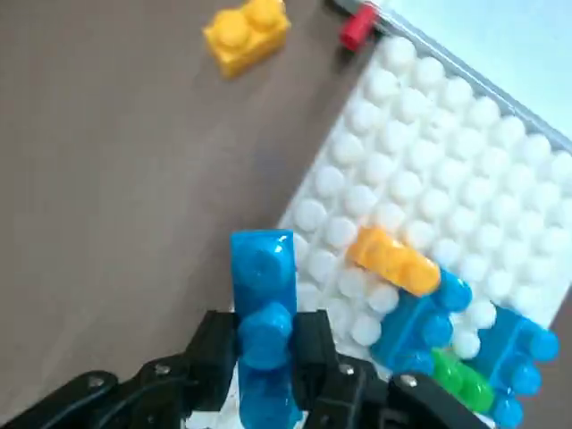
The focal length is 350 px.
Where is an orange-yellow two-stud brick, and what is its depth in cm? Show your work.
Location: (374, 250)
Edges: (355, 239), (438, 283)
Size in pixels = √((438 − 355)² + (283 − 239)²) = 94 px
True size ≈ 7.2 cm
Depth = focal length × true size / size in pixels = 350 × 7.2 / 94 = 26.8 cm
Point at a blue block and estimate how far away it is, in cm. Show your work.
Location: (417, 326)
Edges: (393, 370), (449, 273)
Size in pixels = √((449 − 393)² + (370 − 273)²) = 112 px
True size ≈ 9.1 cm
Depth = focal length × true size / size in pixels = 350 × 9.1 / 112 = 28.4 cm
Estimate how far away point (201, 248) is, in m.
0.315
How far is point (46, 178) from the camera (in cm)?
29.3
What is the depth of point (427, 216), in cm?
30.5
